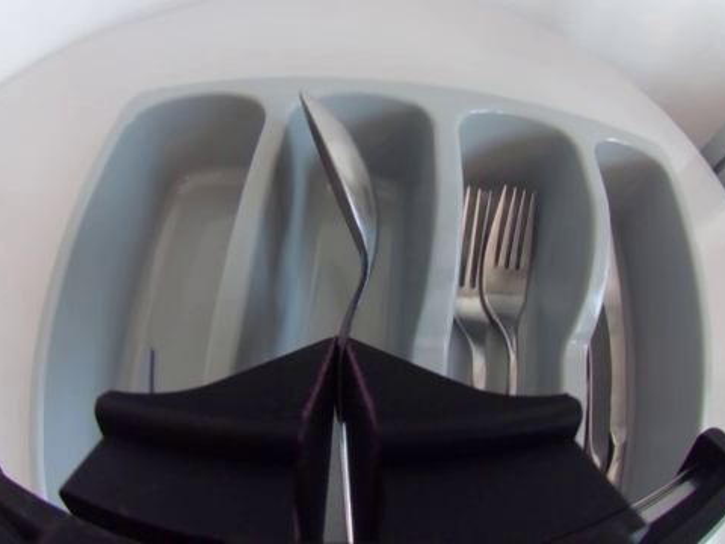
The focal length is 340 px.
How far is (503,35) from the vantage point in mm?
240

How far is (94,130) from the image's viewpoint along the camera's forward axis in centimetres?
20.0

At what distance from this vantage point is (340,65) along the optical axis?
0.703ft

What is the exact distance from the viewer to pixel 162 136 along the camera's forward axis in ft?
0.45

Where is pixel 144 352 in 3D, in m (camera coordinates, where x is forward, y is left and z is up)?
(0.141, 0.106, -0.041)

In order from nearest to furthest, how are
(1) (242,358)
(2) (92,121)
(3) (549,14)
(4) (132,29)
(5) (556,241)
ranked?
(1) (242,358)
(5) (556,241)
(2) (92,121)
(4) (132,29)
(3) (549,14)

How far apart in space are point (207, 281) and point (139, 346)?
0.05 meters

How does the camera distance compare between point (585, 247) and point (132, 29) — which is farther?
point (132, 29)

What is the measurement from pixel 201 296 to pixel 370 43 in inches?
8.73

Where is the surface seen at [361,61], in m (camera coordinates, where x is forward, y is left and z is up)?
(0.216, -0.001, 0.153)

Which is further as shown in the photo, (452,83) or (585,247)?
(452,83)

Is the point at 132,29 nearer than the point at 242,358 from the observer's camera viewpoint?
No

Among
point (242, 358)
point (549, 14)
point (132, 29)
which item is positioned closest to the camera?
point (242, 358)

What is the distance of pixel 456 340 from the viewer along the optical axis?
14.2cm

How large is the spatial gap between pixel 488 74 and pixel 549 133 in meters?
0.13

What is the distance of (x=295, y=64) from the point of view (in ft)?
0.71

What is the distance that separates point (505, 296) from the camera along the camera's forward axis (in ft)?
0.47

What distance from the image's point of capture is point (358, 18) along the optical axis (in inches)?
9.50

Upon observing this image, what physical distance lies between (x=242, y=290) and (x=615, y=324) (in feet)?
0.58

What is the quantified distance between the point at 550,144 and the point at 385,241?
88mm

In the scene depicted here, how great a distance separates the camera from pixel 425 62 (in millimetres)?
217

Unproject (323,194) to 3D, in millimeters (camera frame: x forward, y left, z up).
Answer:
(167, 19, 39)

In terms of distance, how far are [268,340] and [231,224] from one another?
0.07 metres
